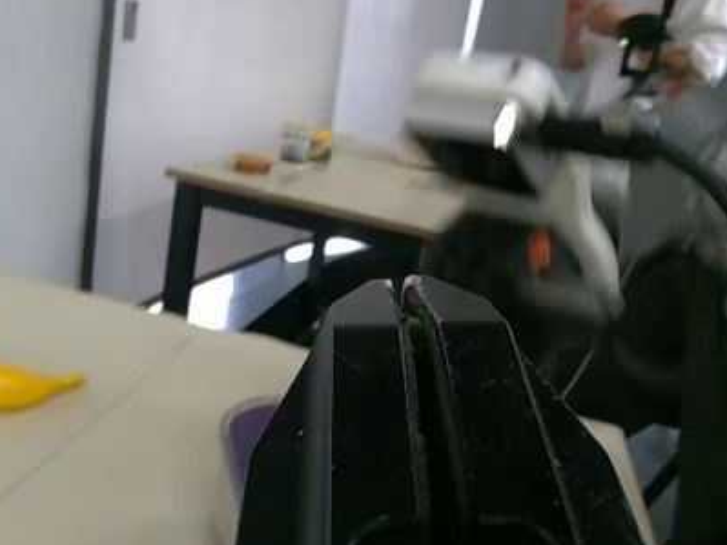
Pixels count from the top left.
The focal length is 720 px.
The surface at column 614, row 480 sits 0.063m from the camera.
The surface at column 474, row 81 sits 0.204m from the camera.
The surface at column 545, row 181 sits 0.234m from the camera.
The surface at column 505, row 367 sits 0.071m from the camera.
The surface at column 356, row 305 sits 0.080m from the camera.
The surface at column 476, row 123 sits 0.201m from the camera.
